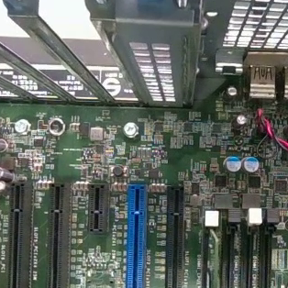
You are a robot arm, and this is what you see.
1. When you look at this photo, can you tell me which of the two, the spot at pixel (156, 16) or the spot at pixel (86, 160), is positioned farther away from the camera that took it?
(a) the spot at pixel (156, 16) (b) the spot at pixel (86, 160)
(b)
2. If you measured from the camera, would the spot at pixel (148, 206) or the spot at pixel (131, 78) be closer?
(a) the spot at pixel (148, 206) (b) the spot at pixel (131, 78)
(b)
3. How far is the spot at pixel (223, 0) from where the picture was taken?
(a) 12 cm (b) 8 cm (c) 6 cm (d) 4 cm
(a)
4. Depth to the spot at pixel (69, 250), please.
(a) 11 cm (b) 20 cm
(b)
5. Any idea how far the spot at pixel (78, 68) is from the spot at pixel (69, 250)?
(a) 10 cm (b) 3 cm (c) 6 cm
(a)
